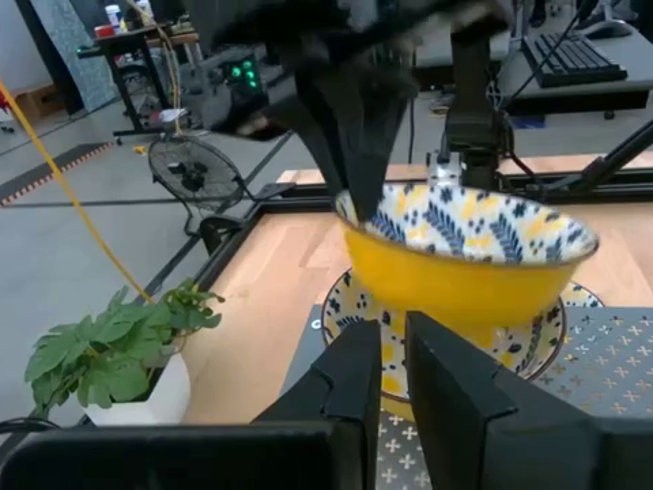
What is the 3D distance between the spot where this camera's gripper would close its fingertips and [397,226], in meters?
0.164

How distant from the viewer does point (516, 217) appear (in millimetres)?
248

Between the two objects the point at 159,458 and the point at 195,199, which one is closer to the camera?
the point at 159,458

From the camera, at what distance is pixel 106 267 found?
95.90 inches

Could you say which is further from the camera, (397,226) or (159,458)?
(397,226)

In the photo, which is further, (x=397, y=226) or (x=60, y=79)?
(x=60, y=79)

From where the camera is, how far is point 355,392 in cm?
6.6

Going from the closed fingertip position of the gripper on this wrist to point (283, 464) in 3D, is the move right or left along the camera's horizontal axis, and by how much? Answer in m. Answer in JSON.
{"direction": "left", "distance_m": 0.018}

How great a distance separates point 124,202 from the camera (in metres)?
3.138

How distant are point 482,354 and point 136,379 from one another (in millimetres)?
335

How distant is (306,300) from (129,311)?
23.0cm

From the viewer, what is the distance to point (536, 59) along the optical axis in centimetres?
100.7

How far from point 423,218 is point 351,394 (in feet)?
0.715

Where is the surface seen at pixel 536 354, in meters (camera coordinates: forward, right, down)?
(0.220, 0.108, 0.056)

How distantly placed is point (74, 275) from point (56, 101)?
365.9 centimetres

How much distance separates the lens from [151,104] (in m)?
4.648

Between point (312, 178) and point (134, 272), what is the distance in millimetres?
1774

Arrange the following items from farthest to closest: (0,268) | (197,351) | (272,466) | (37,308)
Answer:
(0,268), (37,308), (197,351), (272,466)

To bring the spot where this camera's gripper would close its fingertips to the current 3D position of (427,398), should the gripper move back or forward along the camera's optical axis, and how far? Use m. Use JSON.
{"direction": "back", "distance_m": 0.026}

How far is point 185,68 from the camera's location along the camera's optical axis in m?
4.396

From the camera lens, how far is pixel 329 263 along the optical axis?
0.620m

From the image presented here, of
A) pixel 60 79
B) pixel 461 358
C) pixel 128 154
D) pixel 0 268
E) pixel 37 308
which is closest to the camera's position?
pixel 461 358

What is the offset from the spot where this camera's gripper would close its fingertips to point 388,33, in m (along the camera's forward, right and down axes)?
(0.101, 0.015, -0.122)

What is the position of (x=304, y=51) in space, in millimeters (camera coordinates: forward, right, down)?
(229, -12, -101)

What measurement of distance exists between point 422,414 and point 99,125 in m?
5.788

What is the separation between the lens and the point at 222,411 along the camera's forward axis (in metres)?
0.437

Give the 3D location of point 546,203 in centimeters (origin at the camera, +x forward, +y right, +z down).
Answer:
(63.7, 32.5, -6.1)
